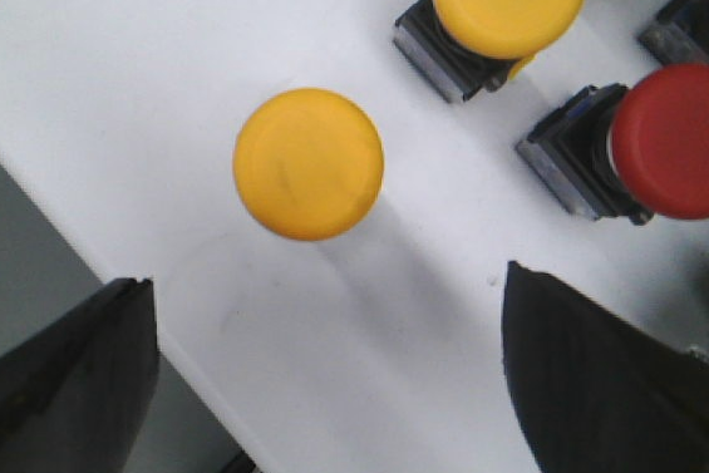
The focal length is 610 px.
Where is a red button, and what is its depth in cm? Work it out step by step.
Location: (671, 119)
Edge pixels: (670, 67), (670, 216)
Size in pixels = 216 - 67 = 149 px
Actual size: about 3.7 cm
Distance from the camera = focal length * actual size / size in pixels = 610 * 3.7 / 149 = 15.1 cm
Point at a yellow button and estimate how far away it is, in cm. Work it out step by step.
Location: (309, 151)
Edge pixels: (255, 111), (362, 218)
Size in pixels = sqrt((362 - 255)^2 + (218 - 111)^2) = 151 px
Actual size: about 3.8 cm
Distance from the camera = focal length * actual size / size in pixels = 610 * 3.8 / 151 = 15.4 cm
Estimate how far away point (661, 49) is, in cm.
22.1
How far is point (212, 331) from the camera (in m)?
0.22
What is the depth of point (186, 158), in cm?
22.6
